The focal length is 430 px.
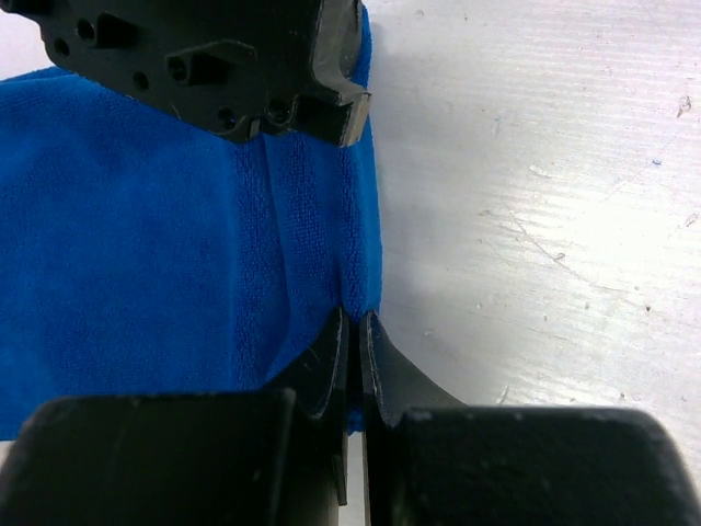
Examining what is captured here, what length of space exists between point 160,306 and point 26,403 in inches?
3.13

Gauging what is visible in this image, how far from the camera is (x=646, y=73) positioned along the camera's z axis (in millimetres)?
143

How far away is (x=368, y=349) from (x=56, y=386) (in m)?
0.157

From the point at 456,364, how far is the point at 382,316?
0.104 ft

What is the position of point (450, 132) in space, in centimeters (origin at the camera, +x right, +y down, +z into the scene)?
(3.4, -5.1, 15.8)

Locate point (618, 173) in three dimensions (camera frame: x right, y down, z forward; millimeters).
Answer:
(88, -33, 144)

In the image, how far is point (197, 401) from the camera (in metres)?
0.034

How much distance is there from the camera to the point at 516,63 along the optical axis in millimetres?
153

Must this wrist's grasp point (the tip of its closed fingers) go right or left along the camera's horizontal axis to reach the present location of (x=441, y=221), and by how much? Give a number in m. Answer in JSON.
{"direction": "right", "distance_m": 0.032}

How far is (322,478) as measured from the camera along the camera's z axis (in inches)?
2.25

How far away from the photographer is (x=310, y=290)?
15.2 cm

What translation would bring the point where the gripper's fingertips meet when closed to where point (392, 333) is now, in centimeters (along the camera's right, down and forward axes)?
(1.4, 0.6, 1.2)

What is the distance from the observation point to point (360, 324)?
131 mm

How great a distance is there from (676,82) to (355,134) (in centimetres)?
12.9

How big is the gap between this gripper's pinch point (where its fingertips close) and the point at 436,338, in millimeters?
31

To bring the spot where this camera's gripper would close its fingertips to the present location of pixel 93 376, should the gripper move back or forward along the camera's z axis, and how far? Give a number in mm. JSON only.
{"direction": "forward", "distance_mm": 31}

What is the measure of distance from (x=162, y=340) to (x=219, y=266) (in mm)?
40

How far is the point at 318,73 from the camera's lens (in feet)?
0.218

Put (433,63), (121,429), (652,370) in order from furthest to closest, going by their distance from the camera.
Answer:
(433,63) → (652,370) → (121,429)

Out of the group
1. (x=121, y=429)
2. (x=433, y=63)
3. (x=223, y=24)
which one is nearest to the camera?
(x=121, y=429)

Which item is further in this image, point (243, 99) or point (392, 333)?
point (392, 333)

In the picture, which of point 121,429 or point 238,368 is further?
point 238,368

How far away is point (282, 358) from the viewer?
0.160 metres

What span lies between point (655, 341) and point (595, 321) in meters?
0.019

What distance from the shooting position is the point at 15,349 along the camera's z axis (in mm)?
187

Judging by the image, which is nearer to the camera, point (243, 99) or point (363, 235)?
point (243, 99)

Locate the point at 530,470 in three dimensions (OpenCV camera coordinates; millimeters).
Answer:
(12, 14, 30)
